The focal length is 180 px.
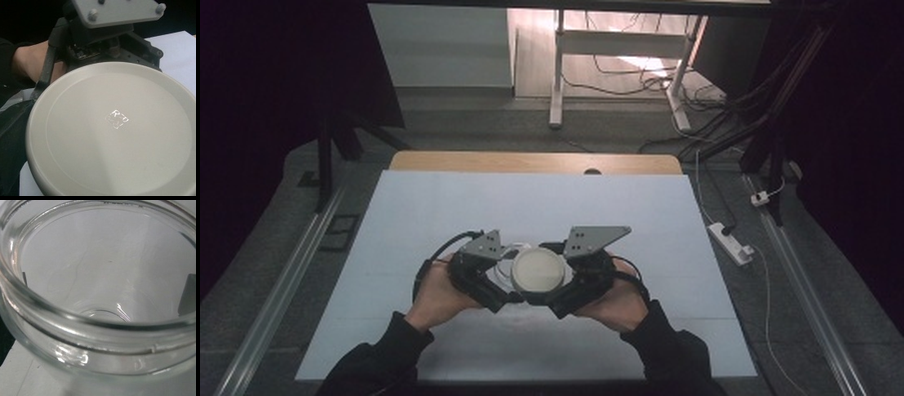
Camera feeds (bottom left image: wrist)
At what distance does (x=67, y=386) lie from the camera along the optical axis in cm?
17.2

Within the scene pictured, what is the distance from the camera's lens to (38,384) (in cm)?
17.2

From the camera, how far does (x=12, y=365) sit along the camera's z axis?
0.179 meters

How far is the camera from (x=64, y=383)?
0.569 feet

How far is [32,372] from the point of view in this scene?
177 millimetres

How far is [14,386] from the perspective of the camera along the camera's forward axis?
6.65 inches
